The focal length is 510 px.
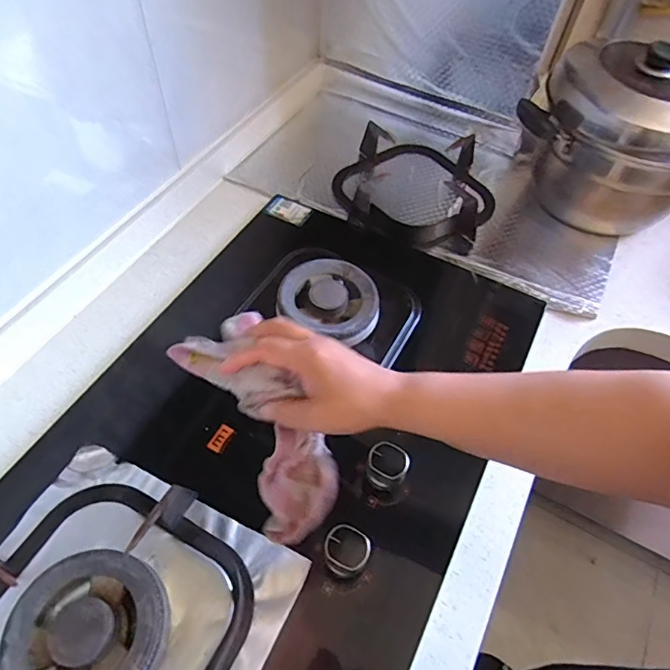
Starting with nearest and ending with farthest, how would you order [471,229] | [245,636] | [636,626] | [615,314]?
[245,636], [615,314], [471,229], [636,626]

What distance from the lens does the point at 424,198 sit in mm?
931

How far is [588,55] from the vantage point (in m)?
0.822

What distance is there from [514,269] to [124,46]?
2.074 ft

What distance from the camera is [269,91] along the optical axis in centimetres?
110.6

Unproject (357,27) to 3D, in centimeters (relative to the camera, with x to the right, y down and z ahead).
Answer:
(4.4, -61.4, 100.8)

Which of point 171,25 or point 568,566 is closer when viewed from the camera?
point 171,25

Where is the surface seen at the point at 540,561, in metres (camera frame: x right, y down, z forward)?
(0.620, 0.684, 1.523)

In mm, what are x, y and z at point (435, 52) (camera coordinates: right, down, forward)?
(195, -551, 983)

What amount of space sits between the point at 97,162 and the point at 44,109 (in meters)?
0.106

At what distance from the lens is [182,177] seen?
2.664ft

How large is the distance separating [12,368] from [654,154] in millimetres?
927

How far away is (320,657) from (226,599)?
638 millimetres

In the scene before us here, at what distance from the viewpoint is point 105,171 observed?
2.233 ft

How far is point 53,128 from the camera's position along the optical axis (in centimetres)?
58.4

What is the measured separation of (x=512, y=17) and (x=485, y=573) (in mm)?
900

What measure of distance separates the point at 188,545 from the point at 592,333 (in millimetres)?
608

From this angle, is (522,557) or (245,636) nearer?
(245,636)

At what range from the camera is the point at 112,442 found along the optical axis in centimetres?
55.9

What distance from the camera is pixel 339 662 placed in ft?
3.234

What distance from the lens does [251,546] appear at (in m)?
0.499

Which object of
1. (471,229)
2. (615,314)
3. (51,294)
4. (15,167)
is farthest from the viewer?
(471,229)

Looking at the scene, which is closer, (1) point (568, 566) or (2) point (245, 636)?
(2) point (245, 636)
